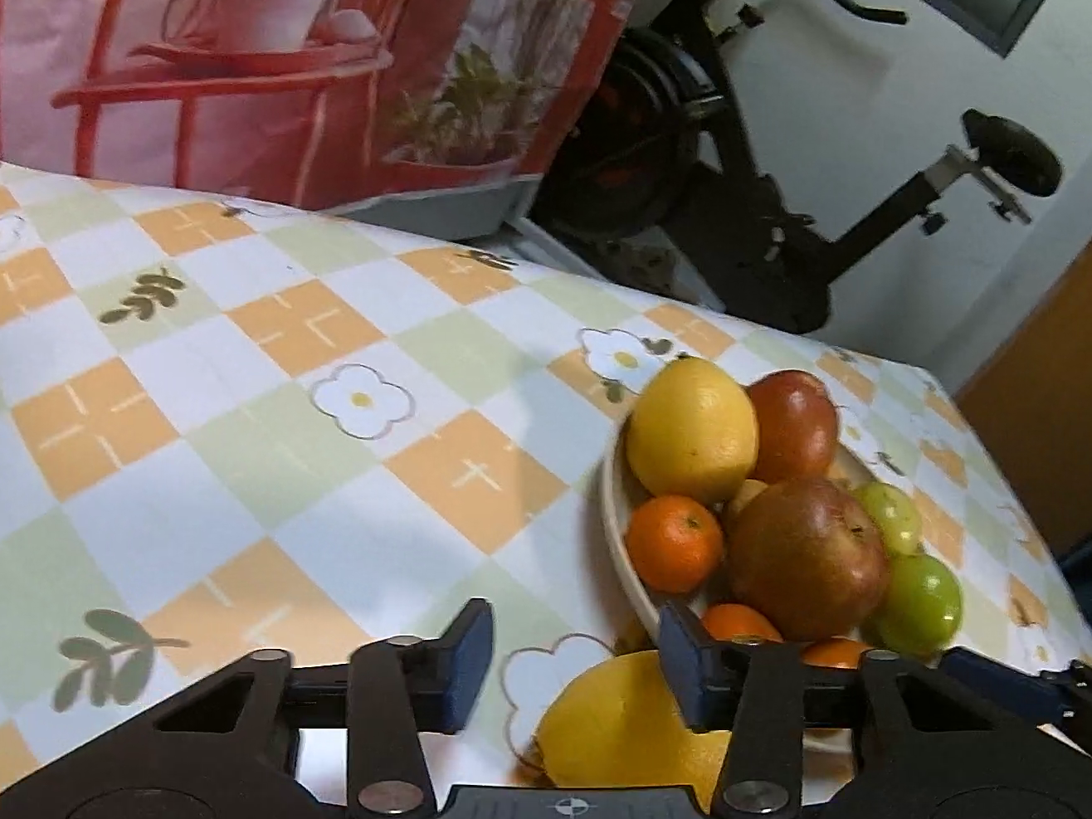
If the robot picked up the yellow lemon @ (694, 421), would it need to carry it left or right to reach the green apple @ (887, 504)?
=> right
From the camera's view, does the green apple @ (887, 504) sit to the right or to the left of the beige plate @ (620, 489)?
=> right
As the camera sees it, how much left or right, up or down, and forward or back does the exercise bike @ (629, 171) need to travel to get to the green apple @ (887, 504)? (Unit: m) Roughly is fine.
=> 0.04 to the right, 0.64 down and 0.90 back
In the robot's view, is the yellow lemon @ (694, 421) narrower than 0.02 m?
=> No.
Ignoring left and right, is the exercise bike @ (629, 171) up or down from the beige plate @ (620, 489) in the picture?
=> up
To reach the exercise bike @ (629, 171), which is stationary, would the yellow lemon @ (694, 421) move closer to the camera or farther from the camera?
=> farther
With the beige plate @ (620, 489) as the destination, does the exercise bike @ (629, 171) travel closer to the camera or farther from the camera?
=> closer
